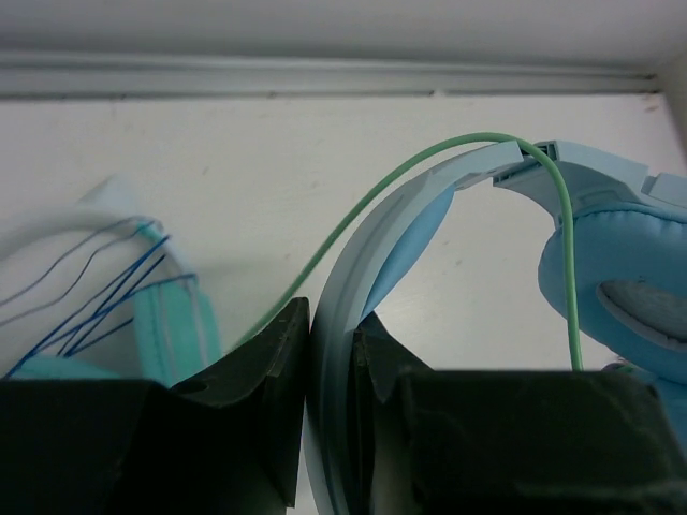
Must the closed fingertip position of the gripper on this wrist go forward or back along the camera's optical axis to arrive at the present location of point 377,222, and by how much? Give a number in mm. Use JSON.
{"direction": "back", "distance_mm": 27}

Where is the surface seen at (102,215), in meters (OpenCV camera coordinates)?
(-0.189, -0.037, 0.322)

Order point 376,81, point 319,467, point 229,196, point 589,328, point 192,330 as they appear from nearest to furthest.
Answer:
point 319,467
point 589,328
point 192,330
point 229,196
point 376,81

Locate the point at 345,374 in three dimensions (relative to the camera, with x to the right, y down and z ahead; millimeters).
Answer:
(0, 29, 110)

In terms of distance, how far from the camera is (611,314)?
0.177 meters

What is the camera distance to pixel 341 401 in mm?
109

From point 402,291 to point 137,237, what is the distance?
25.5 cm

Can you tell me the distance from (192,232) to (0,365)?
168 mm

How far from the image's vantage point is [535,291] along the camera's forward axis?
514 mm

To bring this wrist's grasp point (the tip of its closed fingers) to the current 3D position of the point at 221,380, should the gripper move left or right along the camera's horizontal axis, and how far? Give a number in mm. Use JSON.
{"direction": "left", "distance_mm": 17}

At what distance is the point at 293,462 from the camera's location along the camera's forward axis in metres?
0.094

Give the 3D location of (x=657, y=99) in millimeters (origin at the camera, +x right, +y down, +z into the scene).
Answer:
(535, -282, 713)

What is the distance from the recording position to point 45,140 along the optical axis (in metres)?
0.342

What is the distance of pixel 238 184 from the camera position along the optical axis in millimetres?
398

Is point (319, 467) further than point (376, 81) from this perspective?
No

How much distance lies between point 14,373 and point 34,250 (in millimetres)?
103

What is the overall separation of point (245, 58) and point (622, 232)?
409mm

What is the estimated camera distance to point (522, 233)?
1.724 feet

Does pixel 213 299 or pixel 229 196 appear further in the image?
pixel 229 196

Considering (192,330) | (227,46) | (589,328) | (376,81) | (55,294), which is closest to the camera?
(589,328)

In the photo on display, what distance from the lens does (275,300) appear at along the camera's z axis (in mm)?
389

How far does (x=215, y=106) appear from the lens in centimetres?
40.5

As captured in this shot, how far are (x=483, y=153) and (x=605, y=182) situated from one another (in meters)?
0.051

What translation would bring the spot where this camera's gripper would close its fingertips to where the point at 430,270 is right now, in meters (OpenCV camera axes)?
(0.099, -0.008, 0.312)

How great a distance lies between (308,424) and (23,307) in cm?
30.0

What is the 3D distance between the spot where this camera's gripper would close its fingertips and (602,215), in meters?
0.105

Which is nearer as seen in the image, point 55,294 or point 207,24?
point 55,294
